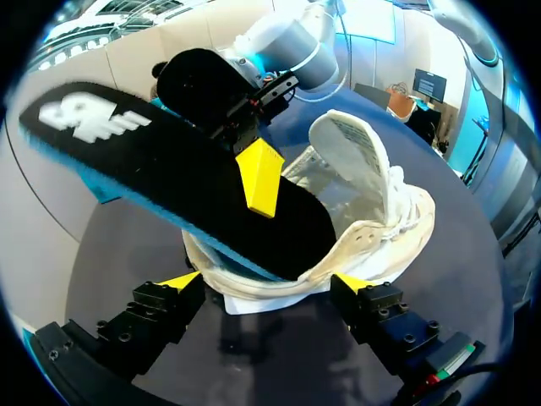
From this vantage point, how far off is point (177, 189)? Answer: Its depth is about 6.4 cm.
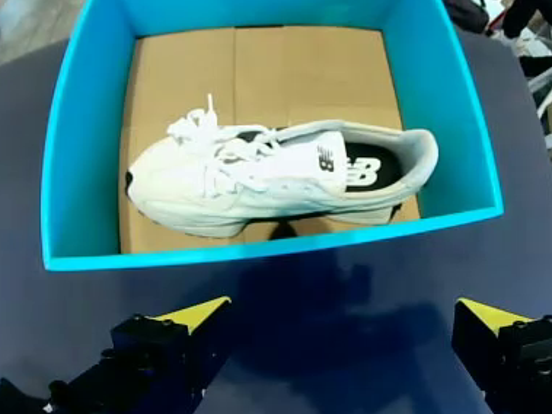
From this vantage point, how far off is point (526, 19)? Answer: Its depth is about 101.8 cm.
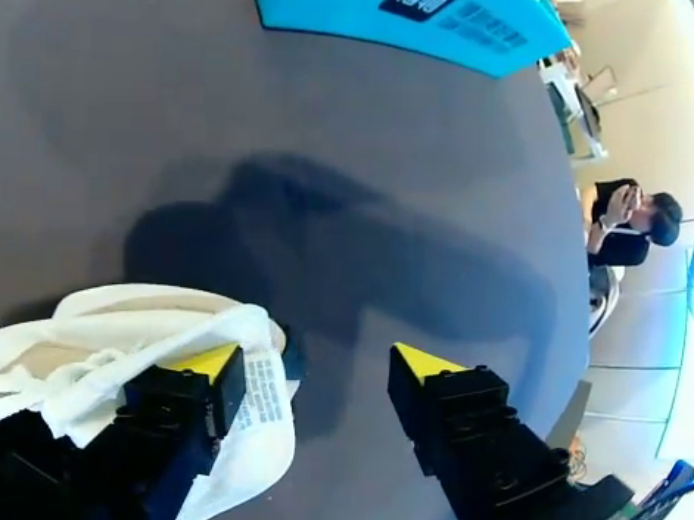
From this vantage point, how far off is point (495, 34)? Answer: Its depth is about 23.3 cm.
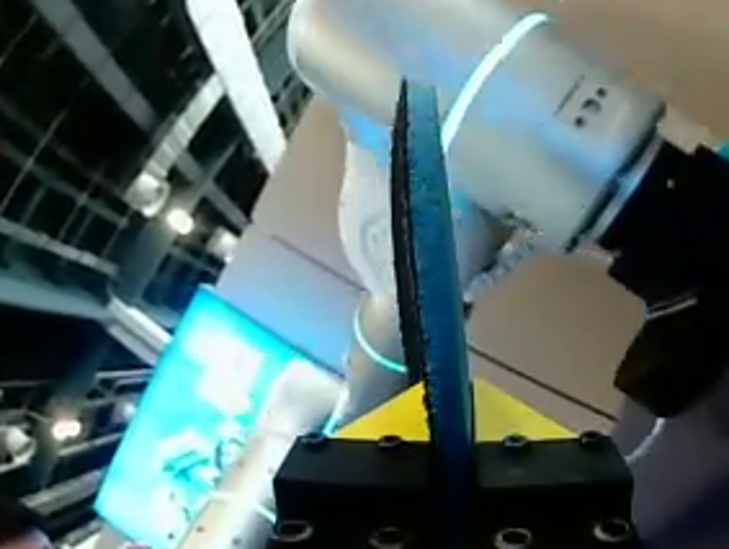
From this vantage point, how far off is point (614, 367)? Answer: Its depth is about 194.5 cm.
